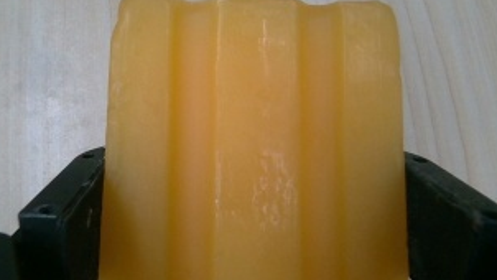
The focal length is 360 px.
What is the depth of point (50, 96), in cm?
19.1
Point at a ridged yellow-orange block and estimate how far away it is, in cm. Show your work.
Location: (254, 231)
Opposite edges: (107, 166), (402, 166)
Apparent size = 402 - 107 = 295 px
Real size ≈ 6.5 cm
Distance = focal length * real size / apparent size = 360 * 6.5 / 295 = 7.9 cm
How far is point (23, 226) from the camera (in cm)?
6.3
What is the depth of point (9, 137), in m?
0.19
